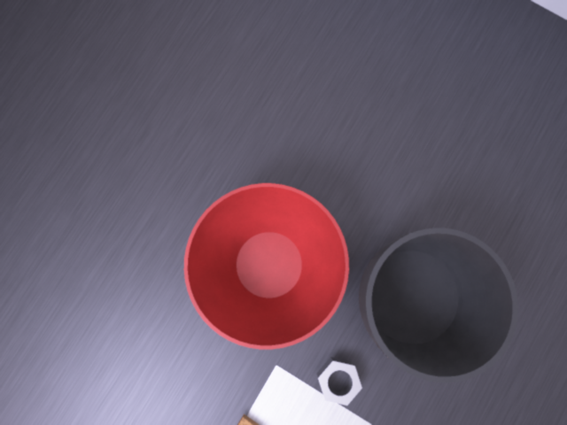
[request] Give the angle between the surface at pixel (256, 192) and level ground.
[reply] about 74 degrees
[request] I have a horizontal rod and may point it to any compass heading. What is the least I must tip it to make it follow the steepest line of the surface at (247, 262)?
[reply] about 0 degrees
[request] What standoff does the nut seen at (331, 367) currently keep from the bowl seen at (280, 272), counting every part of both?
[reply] about 2 inches
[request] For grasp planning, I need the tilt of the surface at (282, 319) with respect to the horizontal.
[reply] about 62 degrees
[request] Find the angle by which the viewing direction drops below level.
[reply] about 83 degrees
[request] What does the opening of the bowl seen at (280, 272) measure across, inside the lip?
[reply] about 5 inches
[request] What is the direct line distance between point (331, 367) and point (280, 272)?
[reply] about 4 inches
